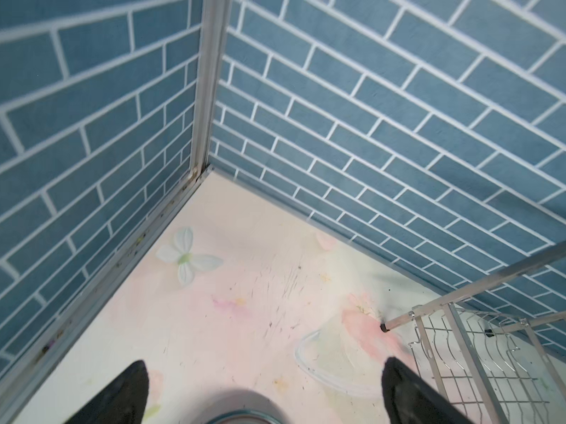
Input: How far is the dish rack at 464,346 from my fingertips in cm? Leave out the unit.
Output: 38.3
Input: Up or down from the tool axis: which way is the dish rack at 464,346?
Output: down
